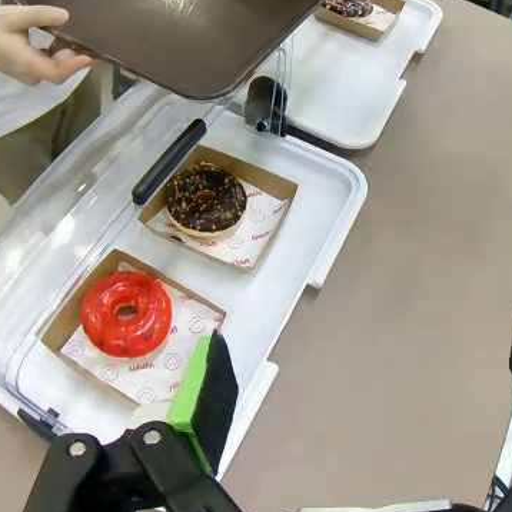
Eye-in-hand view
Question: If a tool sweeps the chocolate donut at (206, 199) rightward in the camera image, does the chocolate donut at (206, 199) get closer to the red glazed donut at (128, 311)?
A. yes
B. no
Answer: B

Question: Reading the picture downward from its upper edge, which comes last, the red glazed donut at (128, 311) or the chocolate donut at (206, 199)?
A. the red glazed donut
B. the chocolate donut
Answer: A

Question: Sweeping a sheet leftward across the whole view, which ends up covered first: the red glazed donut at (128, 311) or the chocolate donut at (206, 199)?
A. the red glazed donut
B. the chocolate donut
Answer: B

